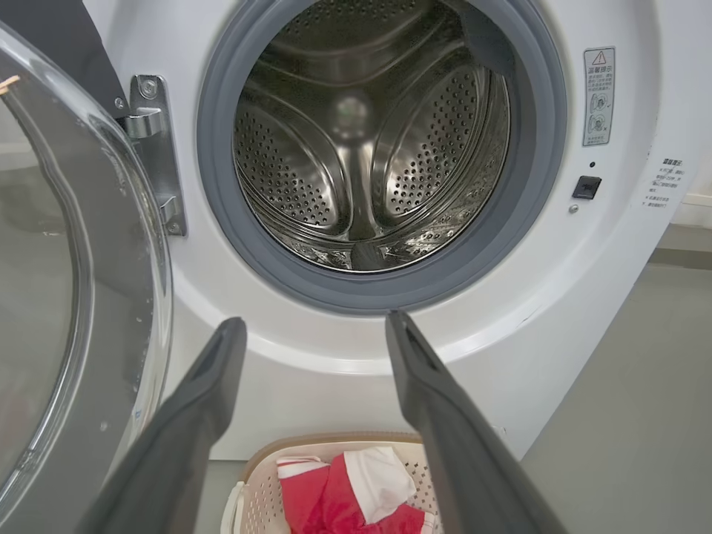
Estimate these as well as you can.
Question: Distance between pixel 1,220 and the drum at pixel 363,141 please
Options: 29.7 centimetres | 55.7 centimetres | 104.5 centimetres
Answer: 55.7 centimetres

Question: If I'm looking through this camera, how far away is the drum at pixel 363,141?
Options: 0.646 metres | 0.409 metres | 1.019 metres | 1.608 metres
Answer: 0.646 metres

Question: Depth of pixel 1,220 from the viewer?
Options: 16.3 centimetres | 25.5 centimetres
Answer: 16.3 centimetres

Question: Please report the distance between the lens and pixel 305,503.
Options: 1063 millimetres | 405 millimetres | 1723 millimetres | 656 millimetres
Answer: 405 millimetres

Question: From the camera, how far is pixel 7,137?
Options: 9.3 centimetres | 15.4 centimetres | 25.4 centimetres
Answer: 15.4 centimetres

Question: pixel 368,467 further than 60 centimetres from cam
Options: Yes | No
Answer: No

